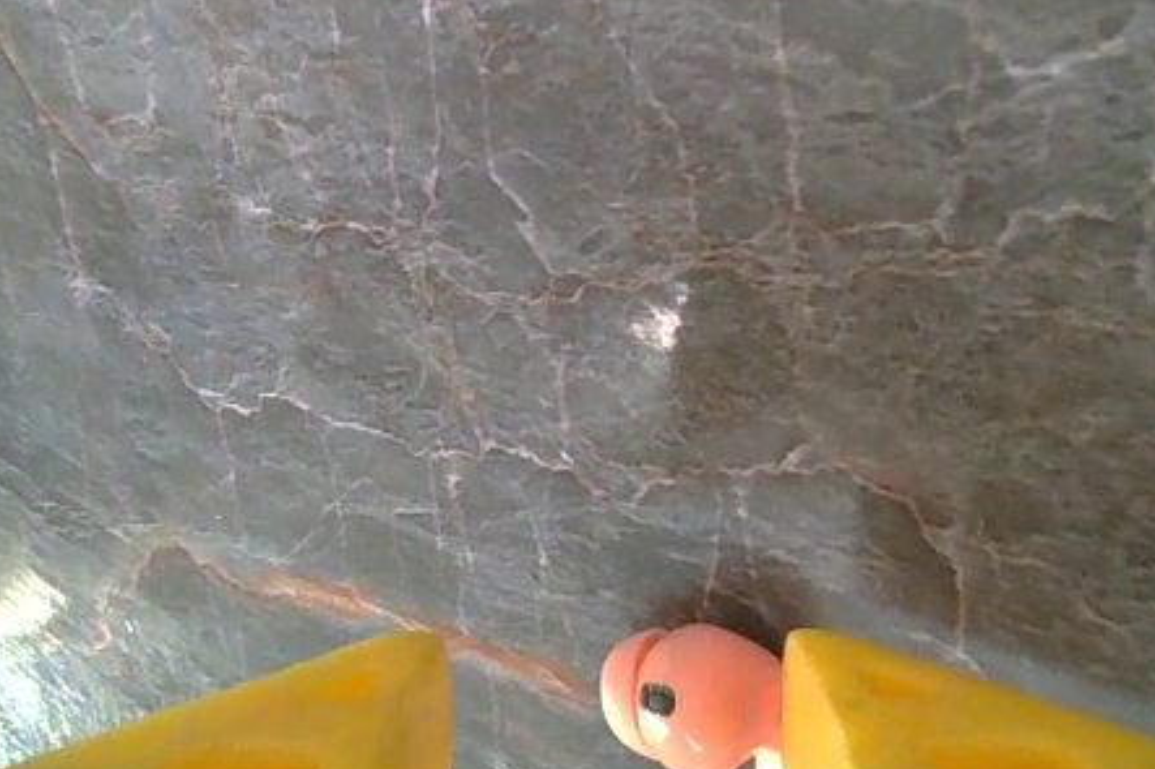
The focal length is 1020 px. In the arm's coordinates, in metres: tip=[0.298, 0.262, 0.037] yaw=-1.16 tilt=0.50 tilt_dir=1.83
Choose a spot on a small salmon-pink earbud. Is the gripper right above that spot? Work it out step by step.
Small salmon-pink earbud: at (692, 694)
Going straight down, the gripper lands at: (703, 564)
Error right in the picture ~ 0.004 m
Error up in the picture ~ -0.007 m
Picture right, in the arm's axes = (cos(yaw), sin(yaw)) = (cos(-1.16), sin(-1.16)) = (0.399, -0.917)
Picture up, in the arm's axes = (-sin(yaw), cos(yaw)) = (0.917, 0.399)
Move = error right * picture right + error up * picture up = 0.004 * (0.399, -0.917) + (-0.007) * (0.917, 0.399) = (-0.005, -0.006) m
Goal = tip + move = (0.298, 0.262) + (-0.005, -0.006) = (0.293, 0.256) m
Length of the move = sqrt((-0.005)**2 + (-0.006)**2) = 0.008 m
Lined up (within 0.02 m)? 0.008 < 0.02, so yes
